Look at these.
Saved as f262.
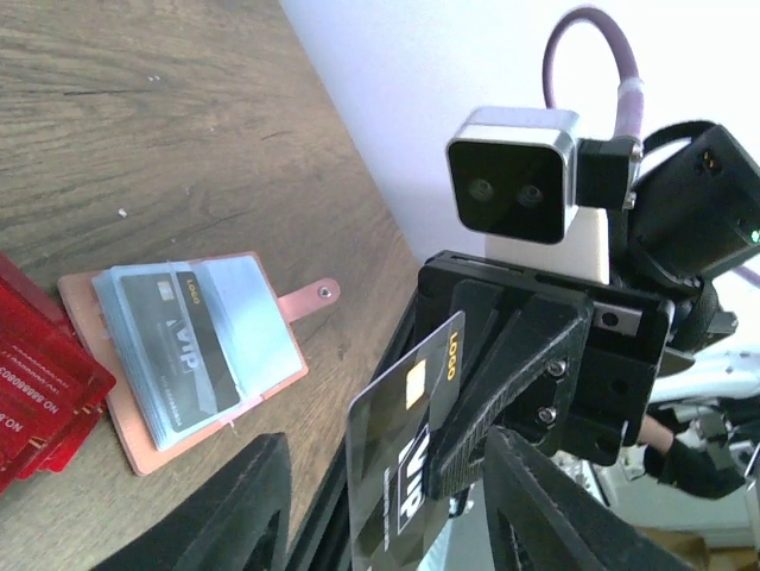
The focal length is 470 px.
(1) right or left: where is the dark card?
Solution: left
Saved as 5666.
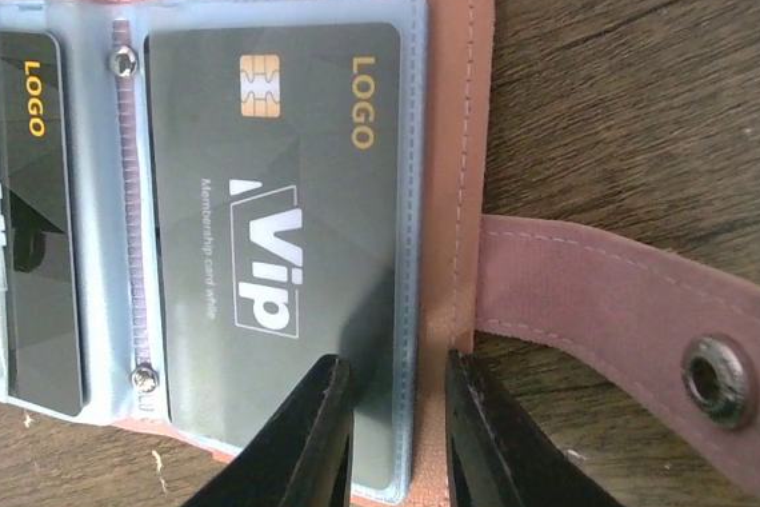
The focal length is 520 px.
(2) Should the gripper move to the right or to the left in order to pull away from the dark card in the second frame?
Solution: right
